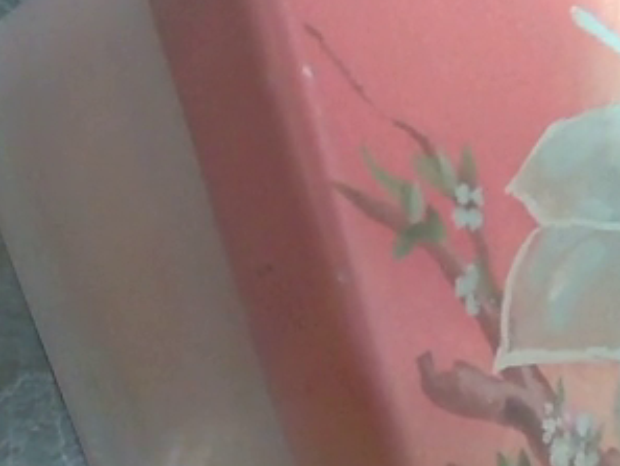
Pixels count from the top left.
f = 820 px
**Question:** camera distance: pixel (380, 26) less than pixel (88, 418)? Format: JSON
**Answer:** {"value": true}

**Question:** What's the distance from my viewpoint to pixel (414, 134) (mm)? Format: JSON
**Answer:** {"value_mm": 61}

**Question:** How far does pixel (249, 373) lie from the point of view of this shot (mm)? Format: JSON
**Answer:** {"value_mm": 76}

**Question:** Report the depth value at pixel (550, 174). I need it in mm. Format: JSON
**Answer:** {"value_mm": 69}

**Question:** Depth to pixel (587, 306), please. I need it in mm. Format: JSON
**Answer:** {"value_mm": 71}

**Question:** Could you estimate how far pixel (583, 184) is from the camera (mm)? Format: JSON
**Answer:** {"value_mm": 71}

